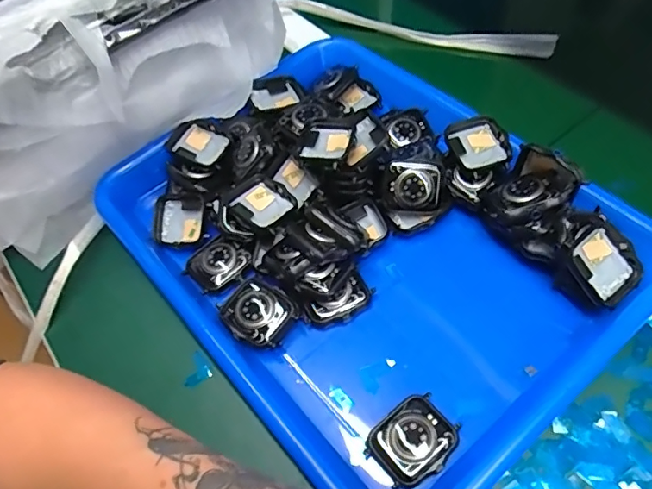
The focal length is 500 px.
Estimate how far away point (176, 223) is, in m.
0.360
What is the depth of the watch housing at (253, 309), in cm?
31.6
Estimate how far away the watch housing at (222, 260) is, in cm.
34.6
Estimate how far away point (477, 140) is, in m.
0.339
